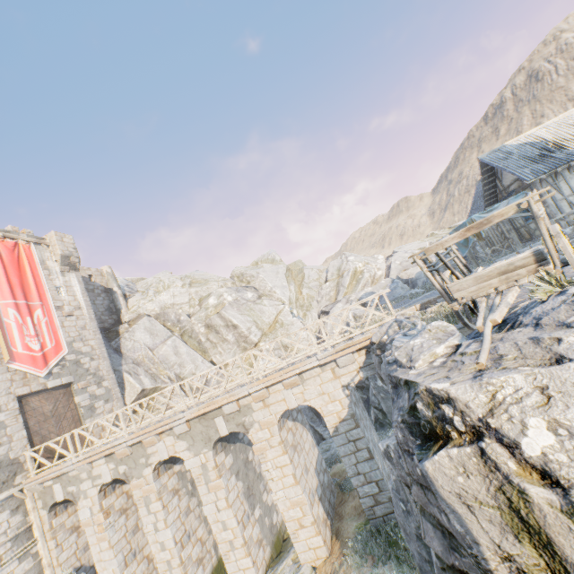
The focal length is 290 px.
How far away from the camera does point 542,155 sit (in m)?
16.0

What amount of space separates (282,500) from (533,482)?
11.1m

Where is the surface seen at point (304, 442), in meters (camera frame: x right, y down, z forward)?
(0.80, 7.12, 13.12)

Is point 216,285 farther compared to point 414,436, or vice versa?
point 216,285

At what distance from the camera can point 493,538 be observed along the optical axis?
2375mm

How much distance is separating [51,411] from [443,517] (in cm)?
2003

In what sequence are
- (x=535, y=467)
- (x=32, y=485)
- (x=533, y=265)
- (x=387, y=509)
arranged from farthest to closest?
(x=32, y=485) → (x=387, y=509) → (x=533, y=265) → (x=535, y=467)

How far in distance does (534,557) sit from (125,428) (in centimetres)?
1404

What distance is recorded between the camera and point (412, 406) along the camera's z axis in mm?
3297

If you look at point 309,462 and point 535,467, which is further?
point 309,462

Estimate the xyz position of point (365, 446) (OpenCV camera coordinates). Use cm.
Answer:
(282, 572, 1032)

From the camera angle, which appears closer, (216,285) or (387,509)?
(387,509)

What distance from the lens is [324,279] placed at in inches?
1421

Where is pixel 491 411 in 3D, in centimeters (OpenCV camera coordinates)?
(167, 101, 233)

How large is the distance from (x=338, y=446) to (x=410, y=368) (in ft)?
26.3

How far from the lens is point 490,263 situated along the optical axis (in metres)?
18.4

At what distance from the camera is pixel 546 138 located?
16656mm

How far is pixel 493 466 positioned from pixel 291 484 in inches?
415

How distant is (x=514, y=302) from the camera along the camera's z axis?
6000 millimetres

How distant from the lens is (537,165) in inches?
613

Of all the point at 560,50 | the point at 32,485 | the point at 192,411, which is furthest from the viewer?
the point at 560,50

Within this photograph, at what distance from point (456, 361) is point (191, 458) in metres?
12.0

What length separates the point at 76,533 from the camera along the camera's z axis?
1397 cm
